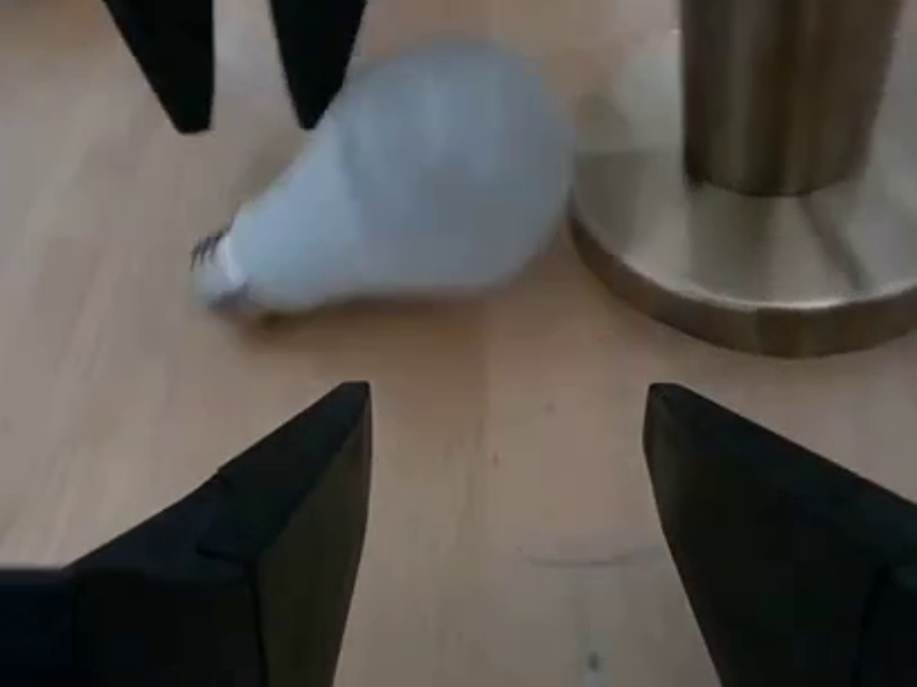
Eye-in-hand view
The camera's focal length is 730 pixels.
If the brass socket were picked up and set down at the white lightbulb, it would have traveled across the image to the left.
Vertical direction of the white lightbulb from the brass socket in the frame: down
